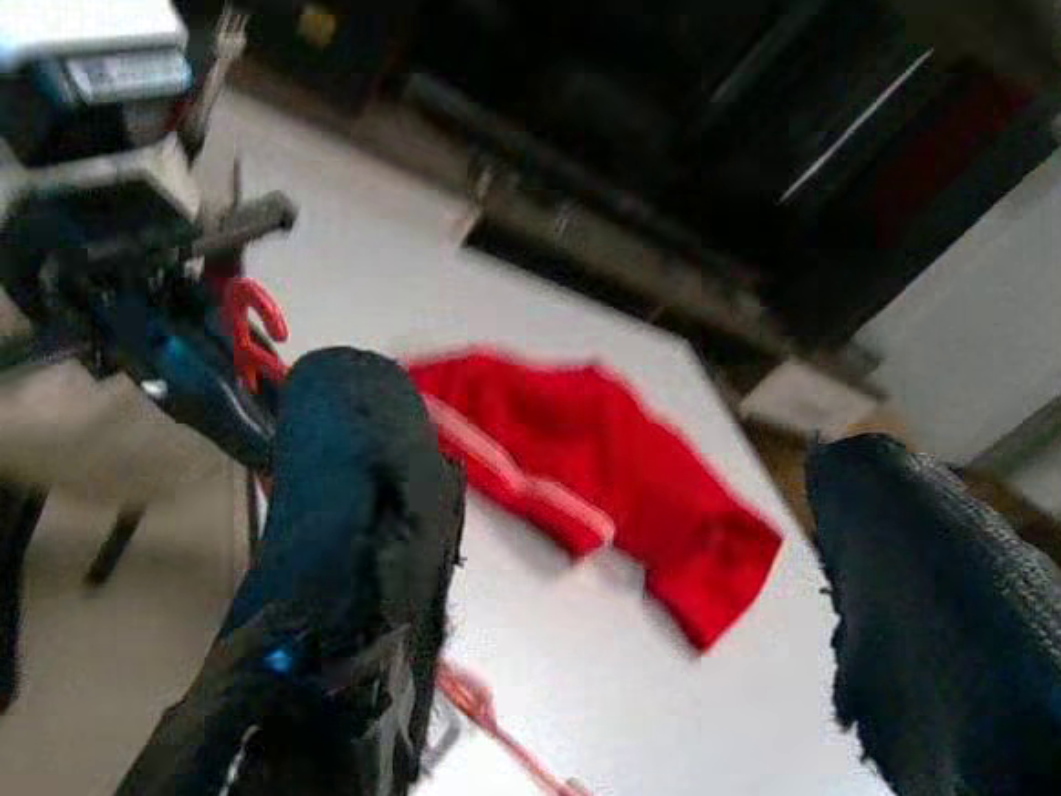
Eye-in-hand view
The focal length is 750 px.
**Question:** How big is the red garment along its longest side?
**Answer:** 378mm

